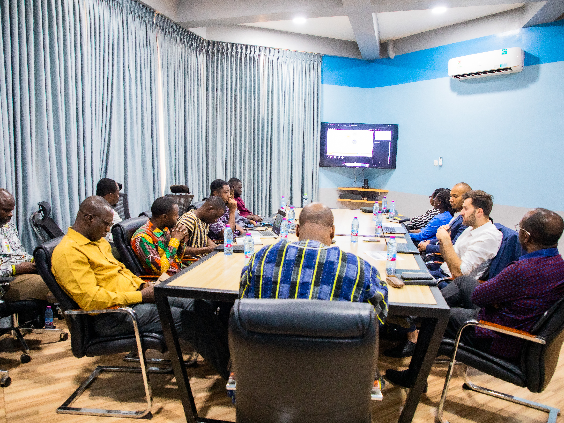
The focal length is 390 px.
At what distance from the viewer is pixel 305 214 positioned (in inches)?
66.6

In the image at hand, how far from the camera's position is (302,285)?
132 centimetres

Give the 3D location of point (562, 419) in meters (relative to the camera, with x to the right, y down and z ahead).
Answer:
(1.52, 1.13, 2.13)

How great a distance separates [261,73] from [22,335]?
4.99 metres

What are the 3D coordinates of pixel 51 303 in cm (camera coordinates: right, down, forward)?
(-158, 63, 264)

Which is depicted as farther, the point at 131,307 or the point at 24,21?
the point at 24,21

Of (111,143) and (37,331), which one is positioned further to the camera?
(111,143)

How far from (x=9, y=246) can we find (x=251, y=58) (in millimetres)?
4669

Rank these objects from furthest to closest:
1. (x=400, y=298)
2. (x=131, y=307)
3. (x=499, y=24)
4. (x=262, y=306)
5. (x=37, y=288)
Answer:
(x=499, y=24) → (x=37, y=288) → (x=131, y=307) → (x=400, y=298) → (x=262, y=306)

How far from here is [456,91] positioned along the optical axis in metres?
5.84

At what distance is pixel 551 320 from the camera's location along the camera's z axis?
5.64 feet

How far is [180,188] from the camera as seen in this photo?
16.4 ft

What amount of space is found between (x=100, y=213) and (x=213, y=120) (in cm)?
431

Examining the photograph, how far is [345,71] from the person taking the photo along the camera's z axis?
7.00m

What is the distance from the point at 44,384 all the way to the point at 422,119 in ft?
19.9

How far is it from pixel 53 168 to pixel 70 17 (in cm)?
141

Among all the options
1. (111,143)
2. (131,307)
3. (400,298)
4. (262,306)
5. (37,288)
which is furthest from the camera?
(111,143)

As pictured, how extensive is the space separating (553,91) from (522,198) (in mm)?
1341

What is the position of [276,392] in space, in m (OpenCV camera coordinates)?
(-0.02, 0.52, 1.12)

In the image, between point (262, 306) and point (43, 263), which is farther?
point (43, 263)

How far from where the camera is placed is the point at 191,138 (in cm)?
563

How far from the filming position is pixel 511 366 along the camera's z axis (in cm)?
183

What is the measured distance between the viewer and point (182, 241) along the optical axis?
9.46ft
